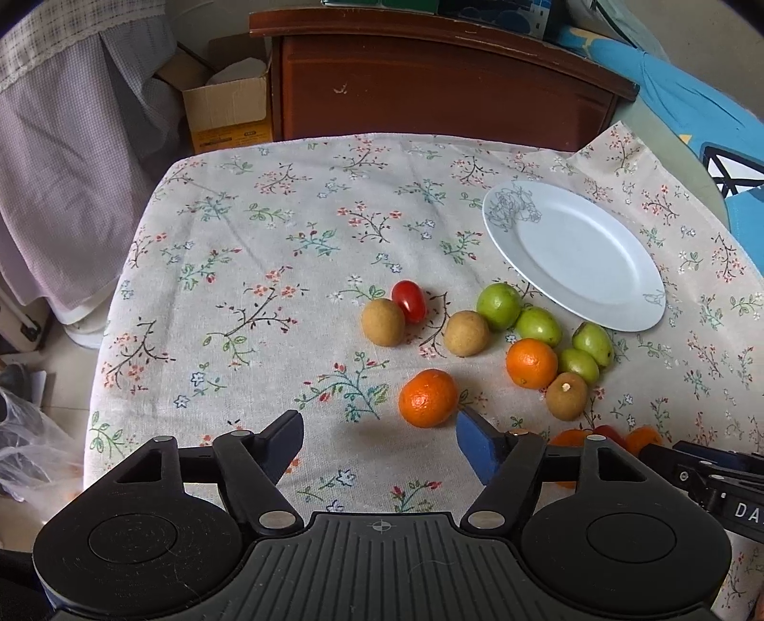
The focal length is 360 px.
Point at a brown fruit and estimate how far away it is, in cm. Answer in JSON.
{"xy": [566, 397], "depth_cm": 18.5}
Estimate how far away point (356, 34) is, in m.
0.268
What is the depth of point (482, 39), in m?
0.274
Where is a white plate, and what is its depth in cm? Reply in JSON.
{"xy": [563, 244], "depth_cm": 30.3}
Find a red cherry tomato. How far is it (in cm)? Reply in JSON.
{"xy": [407, 294], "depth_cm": 22.6}
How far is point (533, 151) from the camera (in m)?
0.414
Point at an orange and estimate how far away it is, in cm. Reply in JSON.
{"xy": [428, 400], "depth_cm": 17.0}
